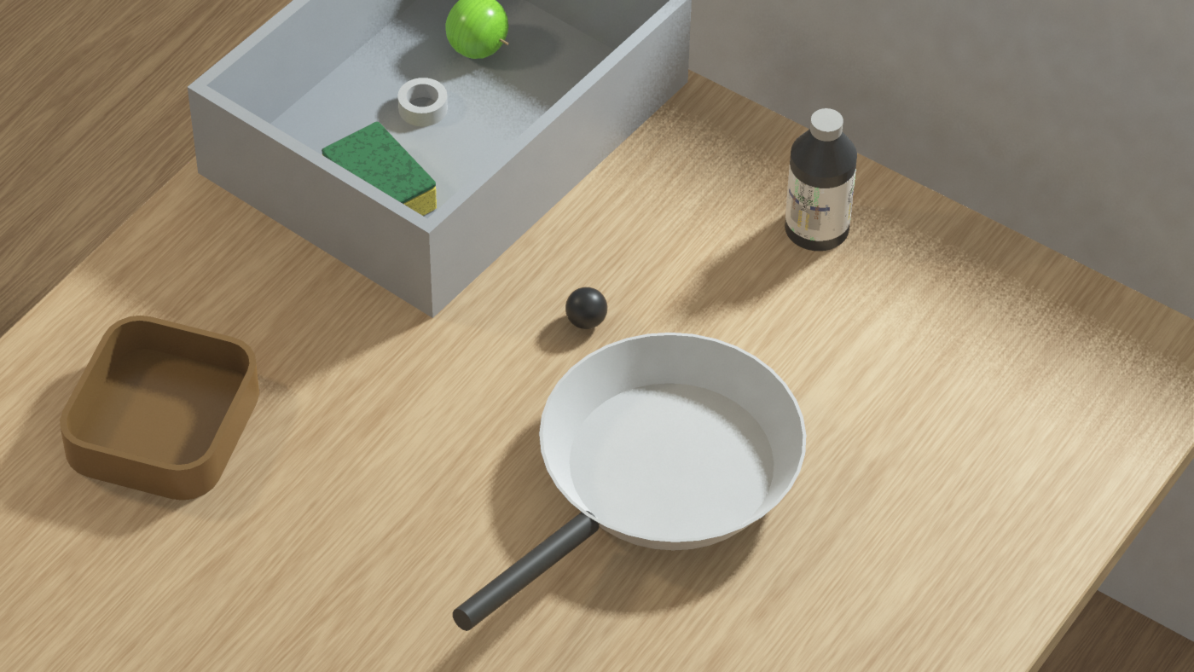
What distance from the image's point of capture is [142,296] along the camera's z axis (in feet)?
10.00

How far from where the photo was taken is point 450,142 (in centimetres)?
317.6

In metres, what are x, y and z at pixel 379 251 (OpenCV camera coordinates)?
(-0.204, -0.080, 3.019)

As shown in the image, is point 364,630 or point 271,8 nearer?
point 364,630

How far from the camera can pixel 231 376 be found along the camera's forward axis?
9.781 ft

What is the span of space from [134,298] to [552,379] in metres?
0.41

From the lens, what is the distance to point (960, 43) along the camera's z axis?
11.114 feet

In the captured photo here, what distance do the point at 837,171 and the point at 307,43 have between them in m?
0.55

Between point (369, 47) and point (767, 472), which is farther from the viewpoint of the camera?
point (369, 47)

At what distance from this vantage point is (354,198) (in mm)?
2989

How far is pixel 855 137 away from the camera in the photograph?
3.59m

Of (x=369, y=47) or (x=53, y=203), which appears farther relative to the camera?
(x=53, y=203)

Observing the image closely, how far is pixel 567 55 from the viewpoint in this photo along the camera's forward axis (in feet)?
10.68

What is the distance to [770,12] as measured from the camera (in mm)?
3537

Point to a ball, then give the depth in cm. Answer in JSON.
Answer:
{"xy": [586, 308], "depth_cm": 299.7}

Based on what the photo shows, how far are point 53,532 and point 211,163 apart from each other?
441 millimetres

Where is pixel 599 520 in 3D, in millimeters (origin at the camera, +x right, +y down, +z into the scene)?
(2, 162, 2826)

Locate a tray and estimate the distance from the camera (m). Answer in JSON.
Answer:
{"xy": [160, 408], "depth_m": 2.956}

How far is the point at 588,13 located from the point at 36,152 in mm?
1303
